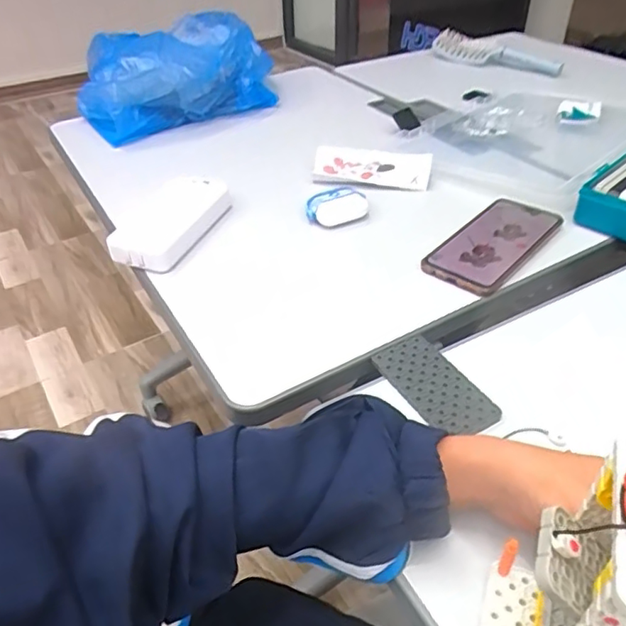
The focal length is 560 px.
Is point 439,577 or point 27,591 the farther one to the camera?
point 439,577

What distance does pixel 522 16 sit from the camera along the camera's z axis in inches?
75.25

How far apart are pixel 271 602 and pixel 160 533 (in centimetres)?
19.9

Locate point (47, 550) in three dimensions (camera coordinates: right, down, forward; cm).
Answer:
(-12.5, 11.2, 26.3)

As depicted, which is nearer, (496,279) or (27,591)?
(27,591)

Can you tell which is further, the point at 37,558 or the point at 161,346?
the point at 161,346

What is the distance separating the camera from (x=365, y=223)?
628 mm

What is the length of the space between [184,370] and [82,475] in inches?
35.85

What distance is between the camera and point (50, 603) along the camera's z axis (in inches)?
9.95

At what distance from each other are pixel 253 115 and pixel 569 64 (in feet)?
1.858

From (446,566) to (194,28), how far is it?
0.928m

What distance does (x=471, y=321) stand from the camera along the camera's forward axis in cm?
49.6

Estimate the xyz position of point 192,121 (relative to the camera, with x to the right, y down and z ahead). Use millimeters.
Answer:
(-182, -290, 841)

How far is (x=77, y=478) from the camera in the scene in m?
0.305

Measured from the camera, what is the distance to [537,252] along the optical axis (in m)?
0.551

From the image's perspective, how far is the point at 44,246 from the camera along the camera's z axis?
1709 mm

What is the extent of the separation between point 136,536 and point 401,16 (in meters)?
2.111

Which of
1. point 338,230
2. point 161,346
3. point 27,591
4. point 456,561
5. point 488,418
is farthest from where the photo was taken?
point 161,346

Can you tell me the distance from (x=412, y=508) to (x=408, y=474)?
0.018 meters

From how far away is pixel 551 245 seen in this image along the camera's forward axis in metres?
0.560

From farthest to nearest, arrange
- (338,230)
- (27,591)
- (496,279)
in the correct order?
(338,230) → (496,279) → (27,591)

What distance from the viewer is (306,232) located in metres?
0.636

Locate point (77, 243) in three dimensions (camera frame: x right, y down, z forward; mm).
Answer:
(-746, -219, 1761)
